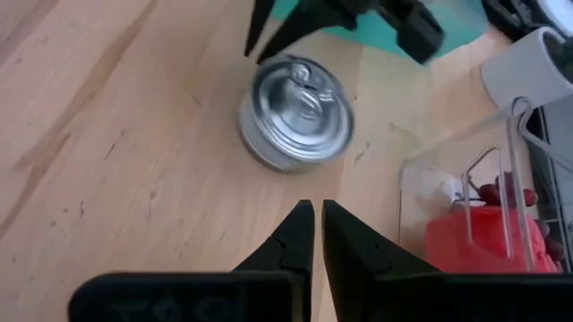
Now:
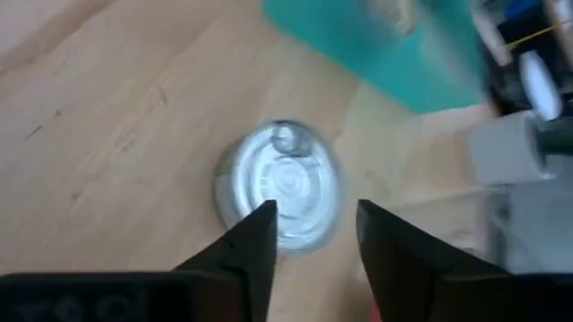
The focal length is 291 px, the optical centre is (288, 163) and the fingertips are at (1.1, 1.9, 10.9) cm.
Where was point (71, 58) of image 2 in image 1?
[119, 88]
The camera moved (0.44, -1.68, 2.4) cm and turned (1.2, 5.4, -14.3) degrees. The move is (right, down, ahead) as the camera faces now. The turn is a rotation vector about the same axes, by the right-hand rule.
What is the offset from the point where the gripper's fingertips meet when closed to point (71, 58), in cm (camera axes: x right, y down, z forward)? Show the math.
Match in image 1: (119, 88)
Lens distortion: small
Without the rotation = (119, 88) rotated by (-1.2, -5.4, 14.3) degrees = (107, 45)
Disparity in x = 107 − 71 = 36 px
Pixels from centre = 107 − 288 = -181 px
Depth = (focal length × move right − pixels from centre × move ahead) ÷ disparity = (291 × 0.44 − (-181) × 2.4) ÷ 36 = (128.04 − (-434.4)) ÷ 36 = 562.44 ÷ 36 = 15.6 cm
Right of the camera ≈ -11.8 cm
Down from the camera ≈ -5.7 cm
Offset = (right, down, depth) − fingertips = (-11.8, -5.7, 15.6) − (1.1, 1.9, 10.9) = (-12.9, -7.6, 4.7) cm
Between the fingers? no
